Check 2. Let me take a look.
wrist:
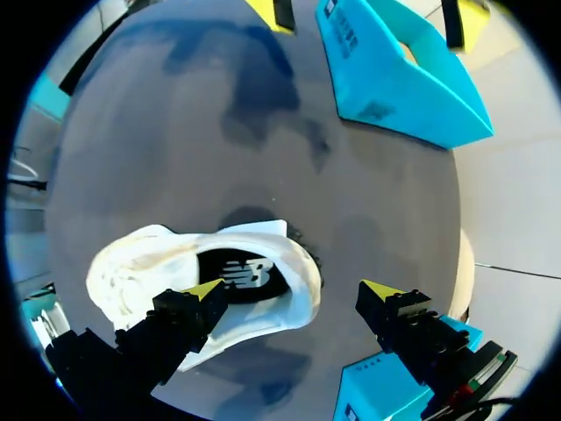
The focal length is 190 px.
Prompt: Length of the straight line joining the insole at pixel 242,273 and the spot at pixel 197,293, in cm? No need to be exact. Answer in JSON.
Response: {"answer_cm": 9}

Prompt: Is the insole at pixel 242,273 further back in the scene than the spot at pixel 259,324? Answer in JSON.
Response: {"answer": true}

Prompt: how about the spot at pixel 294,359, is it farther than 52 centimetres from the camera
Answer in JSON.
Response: {"answer": false}

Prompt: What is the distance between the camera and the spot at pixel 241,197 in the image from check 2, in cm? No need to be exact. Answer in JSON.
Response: {"answer_cm": 21}

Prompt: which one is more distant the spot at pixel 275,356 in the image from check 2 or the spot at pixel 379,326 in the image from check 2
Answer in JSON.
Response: {"answer": "spot at pixel 275,356 in the image from check 2"}

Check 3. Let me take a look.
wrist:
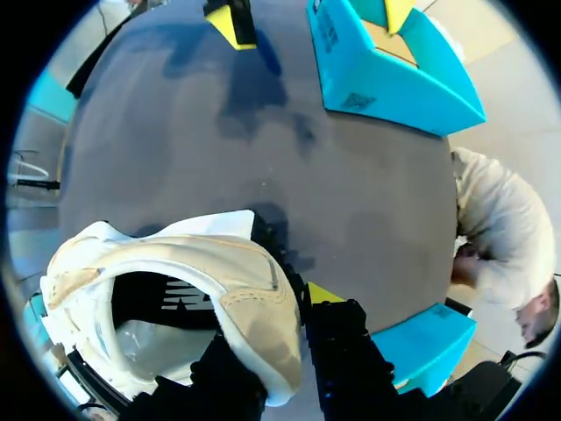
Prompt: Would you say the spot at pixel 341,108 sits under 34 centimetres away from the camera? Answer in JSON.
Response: {"answer": true}

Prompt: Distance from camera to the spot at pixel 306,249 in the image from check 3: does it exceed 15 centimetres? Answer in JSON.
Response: {"answer": true}

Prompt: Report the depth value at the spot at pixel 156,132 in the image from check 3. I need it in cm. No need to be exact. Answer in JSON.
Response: {"answer_cm": 21}

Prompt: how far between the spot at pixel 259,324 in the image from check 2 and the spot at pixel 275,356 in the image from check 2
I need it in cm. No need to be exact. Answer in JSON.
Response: {"answer_cm": 14}

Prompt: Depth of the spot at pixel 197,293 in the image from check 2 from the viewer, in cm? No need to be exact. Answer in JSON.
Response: {"answer_cm": 8}

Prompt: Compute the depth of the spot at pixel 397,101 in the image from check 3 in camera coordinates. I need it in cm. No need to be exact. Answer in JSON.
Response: {"answer_cm": 20}

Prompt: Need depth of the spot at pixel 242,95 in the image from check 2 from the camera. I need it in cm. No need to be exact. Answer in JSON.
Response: {"answer_cm": 20}

